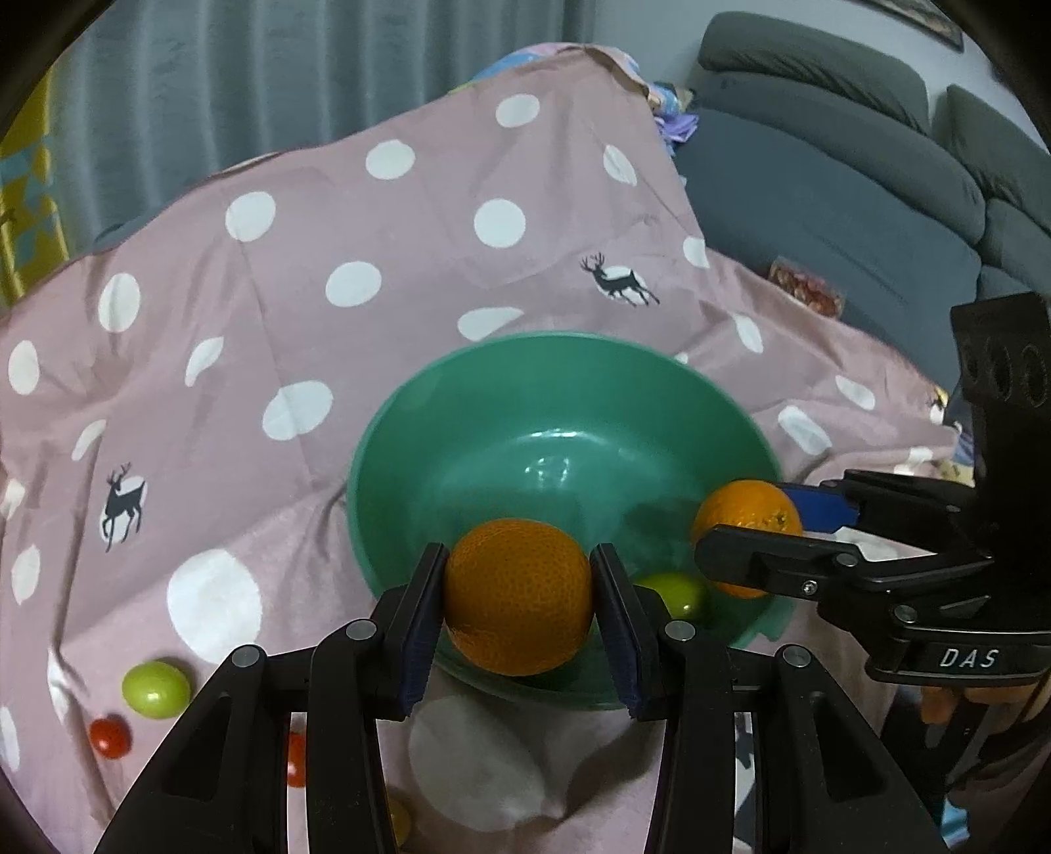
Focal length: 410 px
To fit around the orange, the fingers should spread 1.5 in.
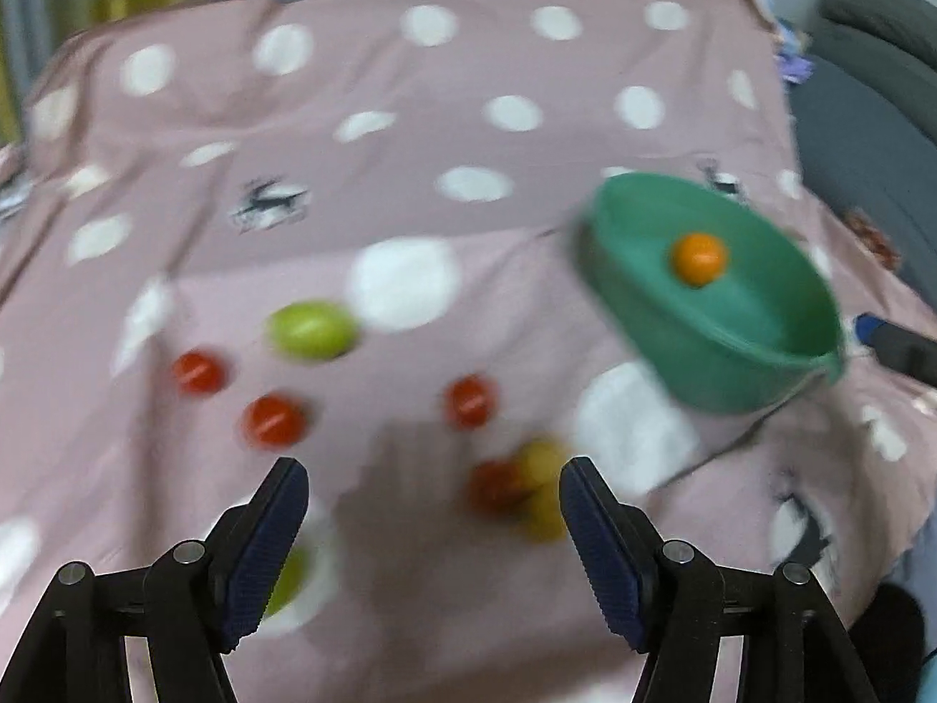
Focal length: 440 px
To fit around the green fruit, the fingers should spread 1.4 in.
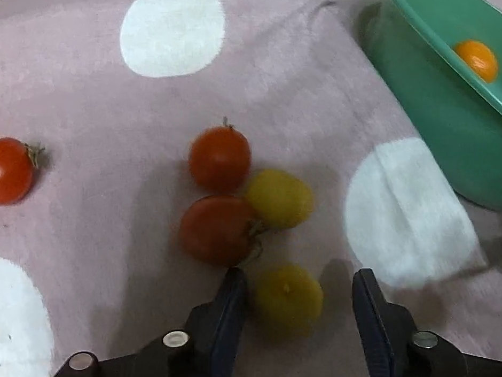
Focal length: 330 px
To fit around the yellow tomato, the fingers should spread 1.0 in.
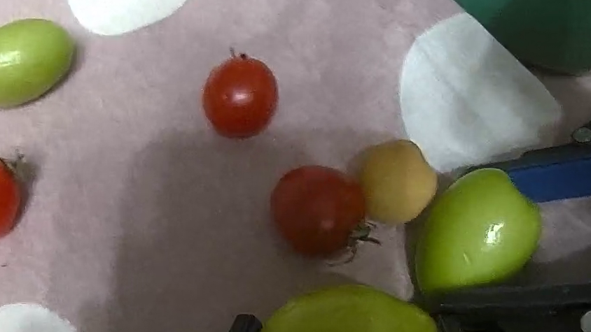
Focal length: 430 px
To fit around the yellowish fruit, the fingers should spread 1.0 in.
